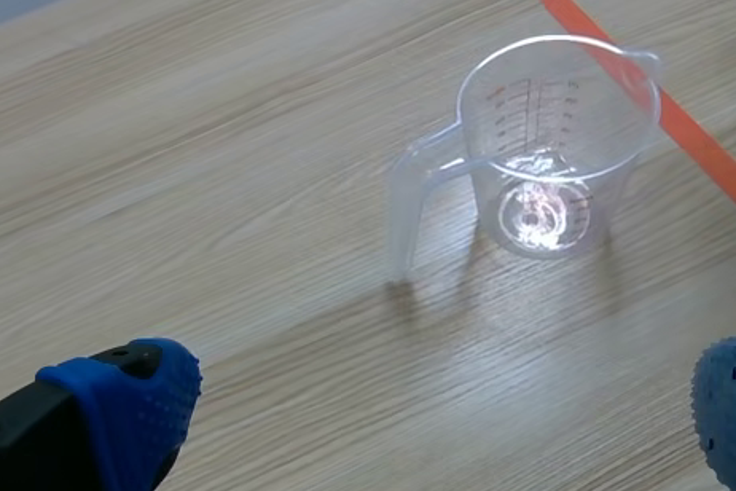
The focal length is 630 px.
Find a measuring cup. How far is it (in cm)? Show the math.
Position in the image: (559, 112)
Edge pixels: (507, 46), (538, 257)
Size in the image = √((538 - 507)² + (257 - 46)²) = 213 px
Actual size ≈ 11.0 cm
Depth = focal length · actual size / size in the image = 630 · 11.0 / 213 = 32.5 cm
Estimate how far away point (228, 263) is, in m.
0.380
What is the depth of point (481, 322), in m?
0.342
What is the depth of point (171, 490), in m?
0.320
